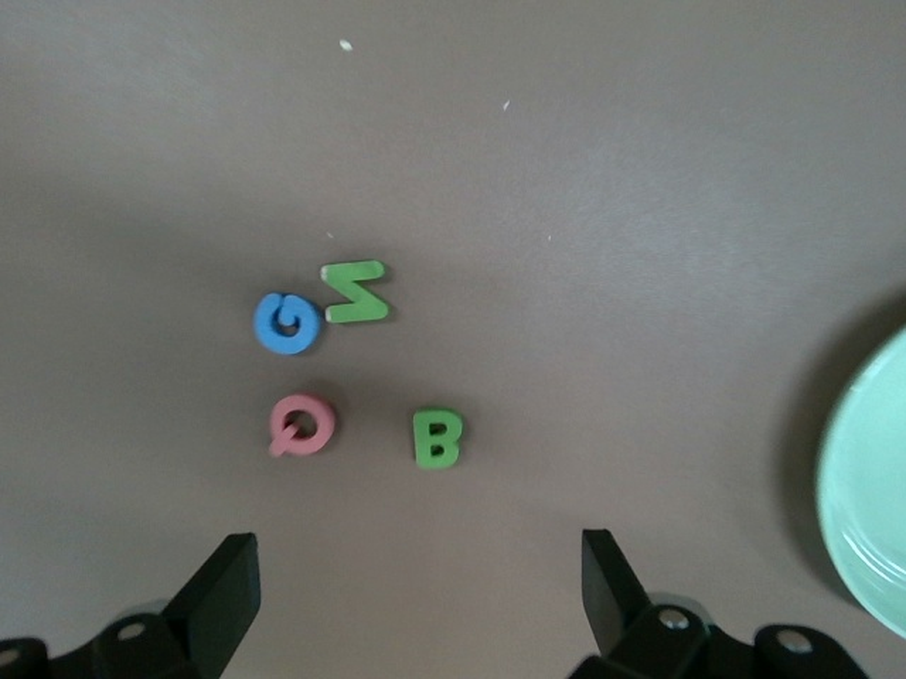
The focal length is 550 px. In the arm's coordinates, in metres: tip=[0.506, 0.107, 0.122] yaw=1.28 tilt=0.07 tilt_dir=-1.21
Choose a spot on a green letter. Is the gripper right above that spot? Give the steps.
Green letter: at (439, 425)
Where the gripper would land: (446, 419)
Gap right in the picture ~ -0.005 m
Gap up in the picture ~ -0.006 m
Picture right, in the arm's axes = (cos(yaw), sin(yaw)) = (cos(1.28), sin(1.28)) = (0.287, 0.958)
Picture up, in the arm's axes = (-sin(yaw), cos(yaw)) = (-0.958, 0.287)
Move = gap right * picture right + gap up * picture up = -0.005 * (0.287, 0.958) + (-0.006) * (-0.958, 0.287) = (0.004, -0.007) m
Target = tip + move = (0.506, 0.107) + (0.004, -0.007) = (0.510, 0.100) m
Length of the move = sqrt(0.004**2 + (-0.007)**2) = 0.008 m
Lined up (within 0.02 m)? 0.008 < 0.02, so yes
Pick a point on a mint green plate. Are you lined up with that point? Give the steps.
Mint green plate: at (864, 451)
Where the gripper would land: (446, 419)
Gap right in the picture ~ 0.216 m
Gap up in the picture ~ -0.020 m
Picture right, in the arm's axes = (cos(yaw), sin(yaw)) = (cos(1.28), sin(1.28)) = (0.287, 0.958)
Picture up, in the arm's axes = (-sin(yaw), cos(yaw)) = (-0.958, 0.287)
Move = gap right * picture right + gap up * picture up = 0.216 * (0.287, 0.958) + (-0.020) * (-0.958, 0.287) = (0.081, 0.201) m
Target = tip + move = (0.506, 0.107) + (0.081, 0.201) = (0.587, 0.308) m
Length of the move = sqrt(0.081**2 + 0.201**2) = 0.217 m
Lined up (within 0.02 m)? 0.217 >= 0.02, so no
